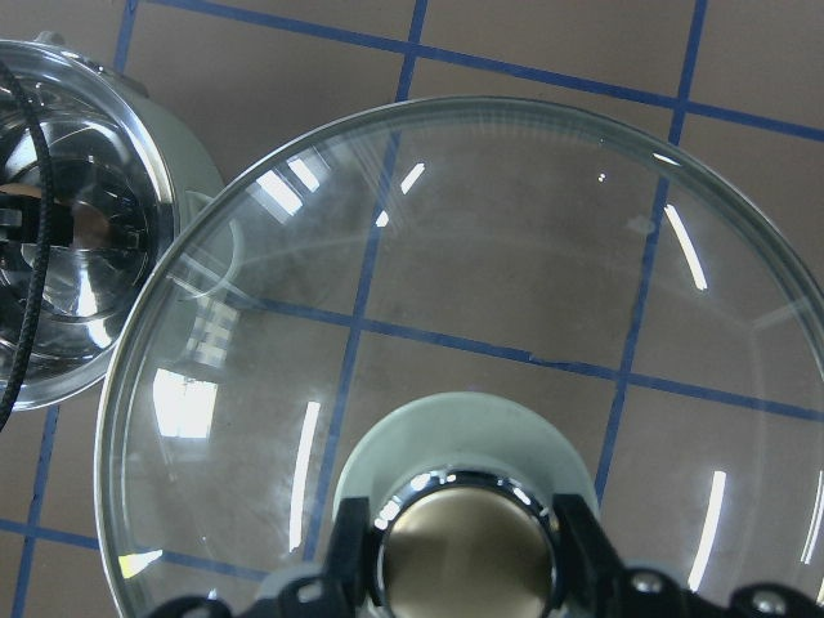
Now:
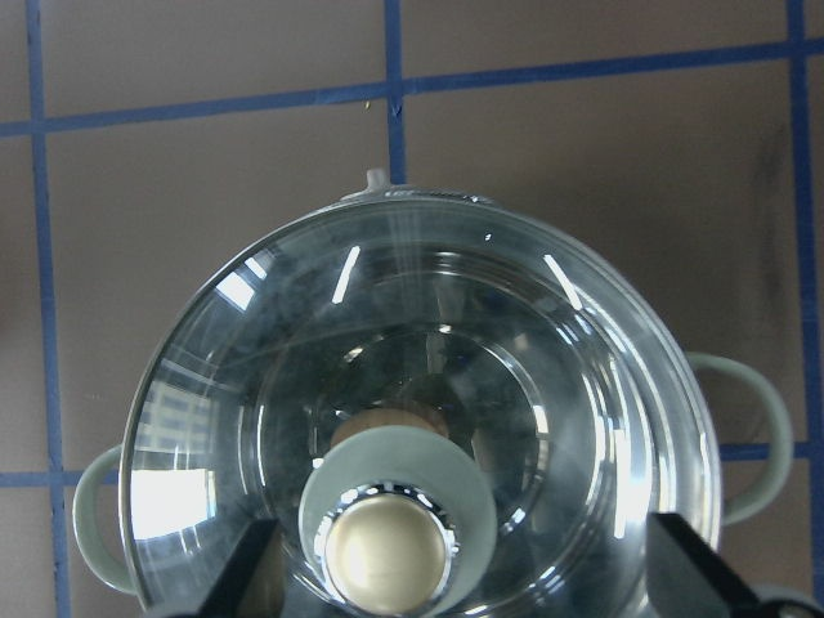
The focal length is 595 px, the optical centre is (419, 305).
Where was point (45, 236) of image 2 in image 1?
out of view
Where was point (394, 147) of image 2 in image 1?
[124, 36]
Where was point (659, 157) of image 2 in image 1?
[303, 96]
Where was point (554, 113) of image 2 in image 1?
[240, 45]
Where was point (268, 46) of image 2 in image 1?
out of view
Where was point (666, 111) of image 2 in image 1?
[316, 65]
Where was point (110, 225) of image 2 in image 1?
out of view
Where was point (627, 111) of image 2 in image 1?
[290, 57]
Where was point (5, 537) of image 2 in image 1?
out of view
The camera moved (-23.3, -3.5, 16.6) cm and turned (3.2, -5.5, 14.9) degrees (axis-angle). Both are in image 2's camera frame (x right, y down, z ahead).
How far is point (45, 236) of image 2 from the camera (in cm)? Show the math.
Match in image 1: out of view, so can't triangulate
Depth by eye ≈ 39.7 cm
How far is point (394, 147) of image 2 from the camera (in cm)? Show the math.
Match in image 1: (124, 36)
Lens distortion: small
Without the rotation = (124, 36) rotated by (-3.2, 5.5, -14.9) degrees = (146, 157)
Disparity in x = 146 - 394 = -248 px
Pixels from centre = 146 - 419 = -273 px
Depth = (focal length × move right - pixels from centre × move ahead) / disparity = (595 × (-23.3) - (-273) × 16.6) / (-248) = (-13863.5 - (-4531.8)) / (-248) = -9331.7 / (-248) = 37.6 cm
